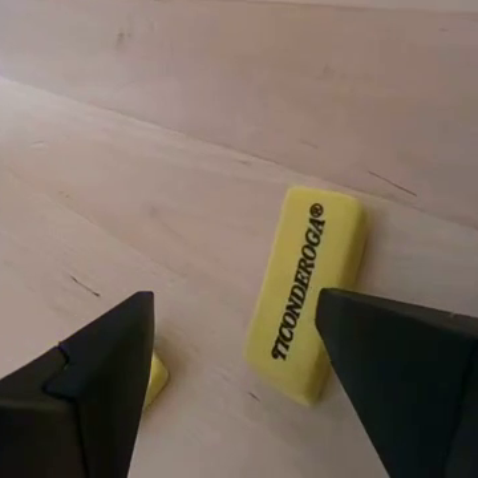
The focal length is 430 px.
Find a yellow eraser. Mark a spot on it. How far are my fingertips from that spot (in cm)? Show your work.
Where the fingertips would meet: at (244, 310), depth ≈ 10.9 cm
Yellow eraser: at (320, 234), depth ≈ 11.1 cm
Ahead = object depth - fingertip depth = 11.1 - 10.9 = 0.2 cm
Right of the fingertips ≈ 2.0 cm
Down from the fingertips ≈ -1.9 cm
Straight-line distance = √(ahead² + right² + down²) = √(0.2² + 2.0² + (-1.9)²) = 2.8 cm
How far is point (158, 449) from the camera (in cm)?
14.8
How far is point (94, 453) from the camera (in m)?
0.068
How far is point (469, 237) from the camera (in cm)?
9.4
